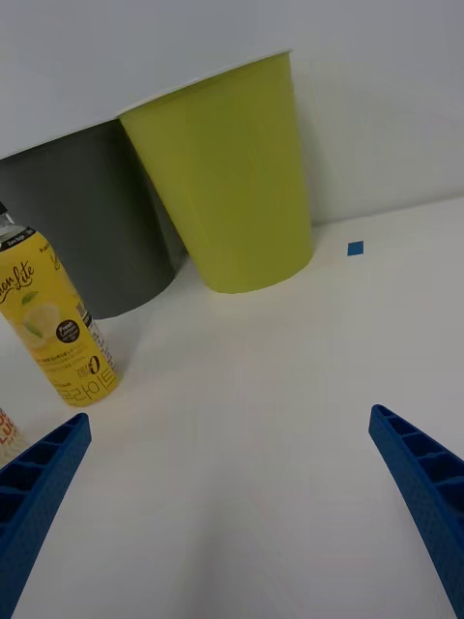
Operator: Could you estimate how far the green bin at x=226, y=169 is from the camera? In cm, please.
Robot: 38.4 cm
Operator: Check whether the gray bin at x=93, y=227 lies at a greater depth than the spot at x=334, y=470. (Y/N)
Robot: Y
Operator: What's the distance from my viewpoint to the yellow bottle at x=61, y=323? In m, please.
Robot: 0.332 m
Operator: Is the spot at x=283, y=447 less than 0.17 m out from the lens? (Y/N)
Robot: N
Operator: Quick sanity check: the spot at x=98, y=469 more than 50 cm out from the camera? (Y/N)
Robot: N
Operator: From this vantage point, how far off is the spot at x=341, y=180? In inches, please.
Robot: 21.0 in
